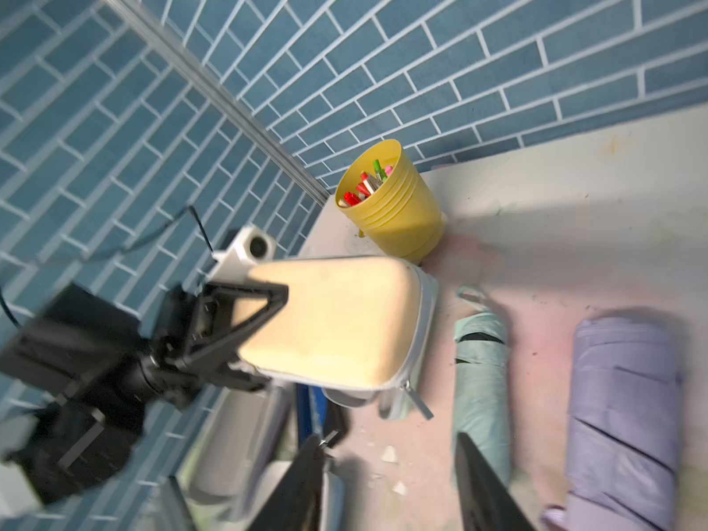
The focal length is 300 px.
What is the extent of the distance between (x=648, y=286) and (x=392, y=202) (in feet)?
0.918

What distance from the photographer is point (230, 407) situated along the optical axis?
58.1cm

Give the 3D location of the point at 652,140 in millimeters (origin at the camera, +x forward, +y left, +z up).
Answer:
(331, -360, 140)

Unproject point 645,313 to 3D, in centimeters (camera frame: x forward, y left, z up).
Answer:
(25.1, -27.1, -4.2)

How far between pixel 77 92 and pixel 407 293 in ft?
2.401

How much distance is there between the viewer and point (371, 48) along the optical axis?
1.570 feet

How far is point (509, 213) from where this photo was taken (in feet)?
1.359

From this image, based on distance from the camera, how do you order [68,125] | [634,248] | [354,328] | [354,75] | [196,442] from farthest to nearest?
[196,442]
[68,125]
[354,75]
[634,248]
[354,328]

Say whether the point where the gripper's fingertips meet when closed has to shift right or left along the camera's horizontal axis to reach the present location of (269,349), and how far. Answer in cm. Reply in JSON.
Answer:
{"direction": "left", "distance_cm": 6.6}

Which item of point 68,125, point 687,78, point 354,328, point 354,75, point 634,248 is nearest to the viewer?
point 354,328

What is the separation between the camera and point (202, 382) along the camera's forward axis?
0.806ft

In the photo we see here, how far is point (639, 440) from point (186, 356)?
12.66 inches

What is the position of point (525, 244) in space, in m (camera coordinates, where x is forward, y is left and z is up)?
(0.372, -0.226, 0.025)

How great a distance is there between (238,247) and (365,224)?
17.7cm

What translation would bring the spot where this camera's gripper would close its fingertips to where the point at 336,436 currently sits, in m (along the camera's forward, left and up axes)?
(0.307, 0.031, -0.162)

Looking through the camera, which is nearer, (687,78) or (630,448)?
(630,448)

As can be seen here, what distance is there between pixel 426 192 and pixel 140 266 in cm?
59.2

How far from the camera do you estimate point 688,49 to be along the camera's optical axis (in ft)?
0.979

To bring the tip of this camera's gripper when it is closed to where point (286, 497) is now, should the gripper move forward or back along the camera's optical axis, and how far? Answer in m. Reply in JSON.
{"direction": "back", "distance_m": 0.023}

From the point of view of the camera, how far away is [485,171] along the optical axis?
1.607 feet

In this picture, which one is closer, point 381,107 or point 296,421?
point 296,421

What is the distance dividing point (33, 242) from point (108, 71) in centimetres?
31.9

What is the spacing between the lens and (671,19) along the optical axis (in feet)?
0.948

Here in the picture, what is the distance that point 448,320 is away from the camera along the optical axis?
0.391 metres

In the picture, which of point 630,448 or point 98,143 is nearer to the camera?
point 630,448

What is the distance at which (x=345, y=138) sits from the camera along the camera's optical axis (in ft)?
2.231

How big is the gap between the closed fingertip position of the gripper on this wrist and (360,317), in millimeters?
93
